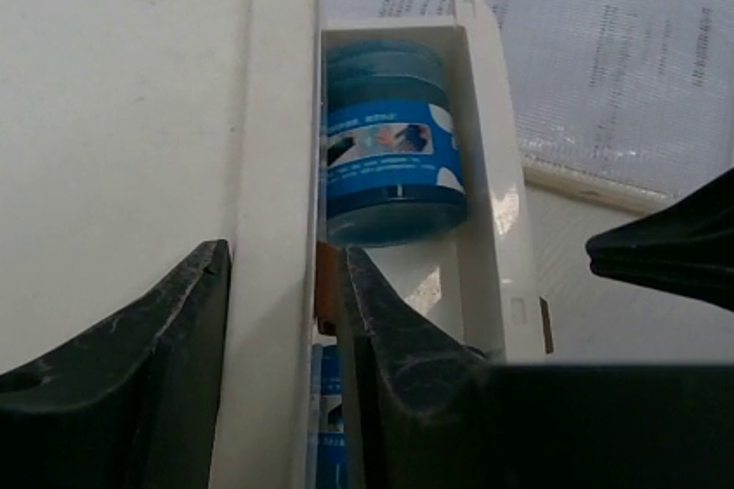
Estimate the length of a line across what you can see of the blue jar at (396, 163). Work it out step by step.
Actual size ≈ 8.4 cm
Endpoints: (396, 40), (396, 243)
Size in pixels = 243 − 40 = 203 px
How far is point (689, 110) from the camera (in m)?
0.409
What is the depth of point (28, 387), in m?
0.073
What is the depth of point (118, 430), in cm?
6.2
